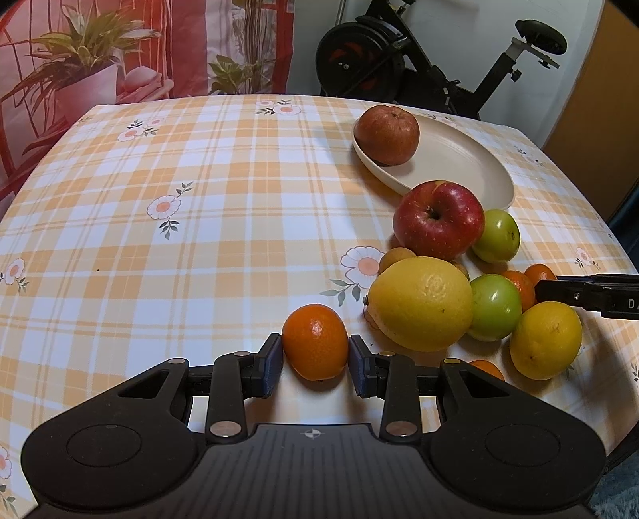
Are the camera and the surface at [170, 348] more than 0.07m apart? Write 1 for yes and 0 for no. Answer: 1
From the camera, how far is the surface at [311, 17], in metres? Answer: 1.082m.
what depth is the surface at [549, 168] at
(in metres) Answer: 0.405m.
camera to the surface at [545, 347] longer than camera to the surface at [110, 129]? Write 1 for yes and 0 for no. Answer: 0
